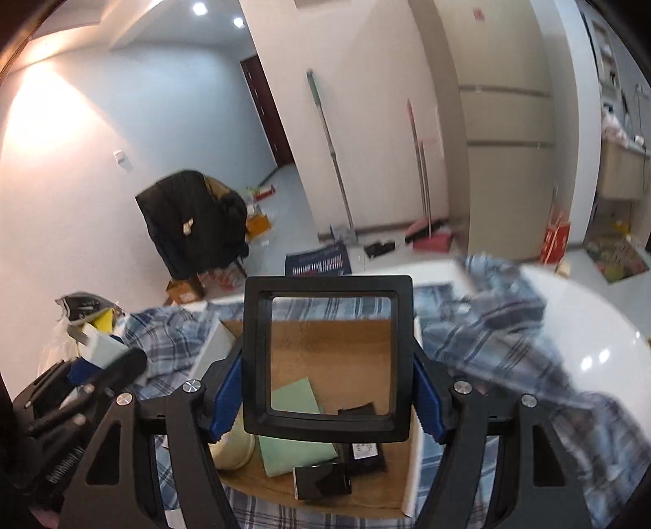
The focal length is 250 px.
Question: the depth at the spot at (x=497, y=334)?
Answer: 19.5 cm

Question: Which sits closer to the camera, the spot at (x=219, y=233) or the spot at (x=235, y=405), in this frame?
Answer: the spot at (x=235, y=405)

Question: Between the spot at (x=342, y=239) and the spot at (x=473, y=368), which is at greater depth?
Answer: the spot at (x=342, y=239)

Question: The spot at (x=301, y=200) — depth?
Answer: 265.5 cm

Question: Measure how far the spot at (x=219, y=233) and the spot at (x=501, y=139) are from each other.
Answer: 154.6 cm

Question: Tell me how far into the scene the spot at (x=501, y=139) sits, measured from the camera.
Answer: 77.1 cm

Question: Can you estimate how far the spot at (x=342, y=239) is from the spot at (x=235, y=405)?
Answer: 172.9 cm

Question: how far is it the spot at (x=301, y=200) to the spot at (x=473, y=368)
Answer: 264.6 cm

